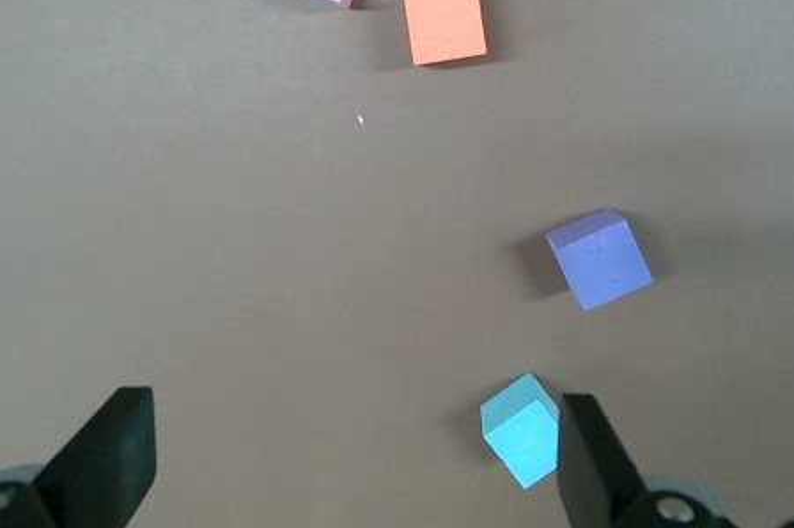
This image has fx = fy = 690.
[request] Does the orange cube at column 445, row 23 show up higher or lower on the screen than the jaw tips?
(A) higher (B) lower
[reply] A
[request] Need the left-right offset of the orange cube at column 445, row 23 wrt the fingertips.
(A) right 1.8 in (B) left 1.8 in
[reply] A
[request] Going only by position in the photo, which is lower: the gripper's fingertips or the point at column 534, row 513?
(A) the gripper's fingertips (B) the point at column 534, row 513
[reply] B
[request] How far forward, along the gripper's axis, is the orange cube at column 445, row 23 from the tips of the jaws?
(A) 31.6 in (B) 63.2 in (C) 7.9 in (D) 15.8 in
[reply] D
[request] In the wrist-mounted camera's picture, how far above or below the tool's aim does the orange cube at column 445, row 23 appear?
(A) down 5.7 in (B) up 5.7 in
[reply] B
